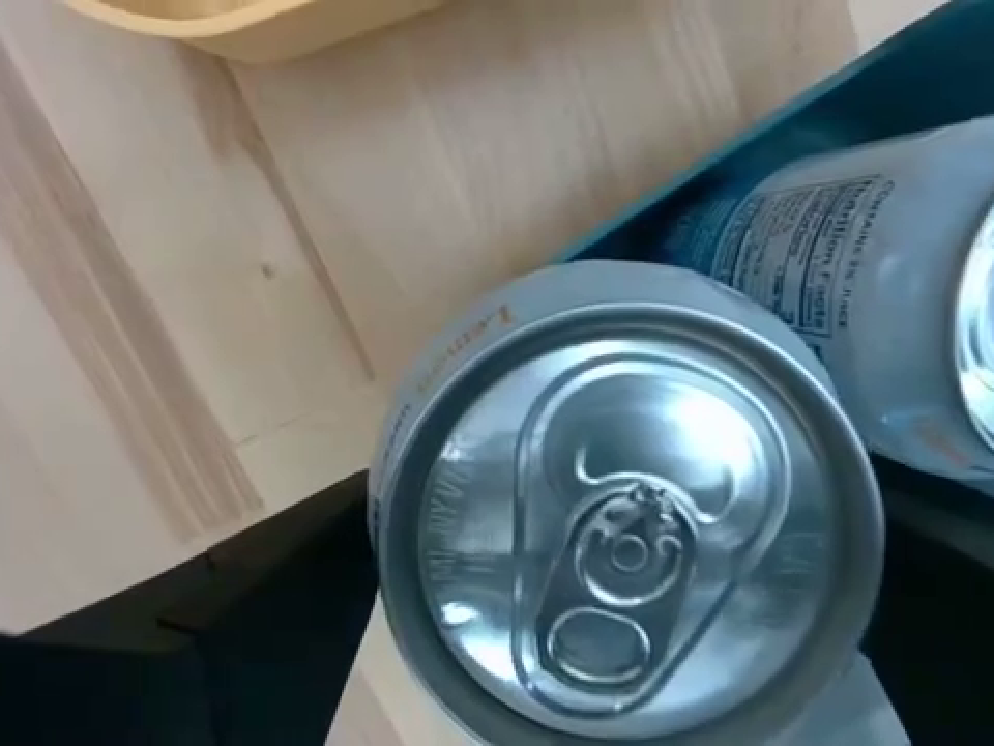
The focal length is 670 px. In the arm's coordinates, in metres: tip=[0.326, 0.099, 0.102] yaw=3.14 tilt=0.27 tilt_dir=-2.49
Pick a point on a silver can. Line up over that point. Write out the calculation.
Silver can: pixel (626, 541)
Going straight down, the gripper lands at: (603, 492)
Gap right in the image ~ -0.007 m (measured parallel to the ground, though from here the point appears right of the landing spot)
Gap up in the image ~ 0.006 m (measured parallel to the ground, though from here the point appears below the landing spot)
Image right, in the arm's axes = (cos(yaw), sin(yaw)) = (cos(3.14), sin(3.14)) = (-1.000, 0.002)
Image up, in the arm's axes = (-sin(yaw), cos(yaw)) = (-0.002, -1.000)
Move = gap right * image right + gap up * image up = -0.007 * (-1.000, 0.002) + 0.006 * (-0.002, -1.000) = (0.007, -0.006) m
Target = tip + move = (0.326, 0.099) + (0.007, -0.006) = (0.333, 0.093) m
Distance to move = sqrt(0.007**2 + (-0.006)**2) = 0.009 m
Lined up to begin with (within 0.02 m)? 0.009 < 0.02, so yes
